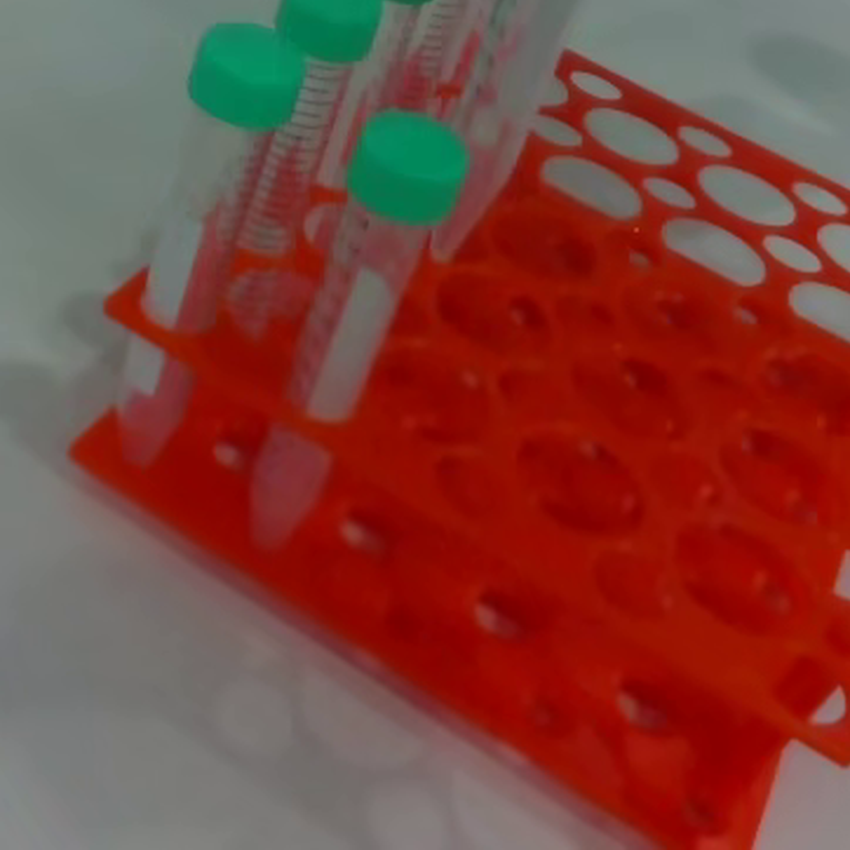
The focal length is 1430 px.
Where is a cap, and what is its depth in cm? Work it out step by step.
Position in the image: (409, 167)
Opposite edges: (355, 150), (462, 186)
Apparent span = √((462 − 355)² + (186 − 150)²) = 113 px
Actual span ≈ 2.0 cm
Depth = focal length × actual span ÷ apparent span = 1430 × 2.0 ÷ 113 = 25.3 cm
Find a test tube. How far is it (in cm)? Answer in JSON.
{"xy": [247, 69], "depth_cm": 26.1}
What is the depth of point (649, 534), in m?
0.291
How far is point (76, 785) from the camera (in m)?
0.271
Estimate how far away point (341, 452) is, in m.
0.282
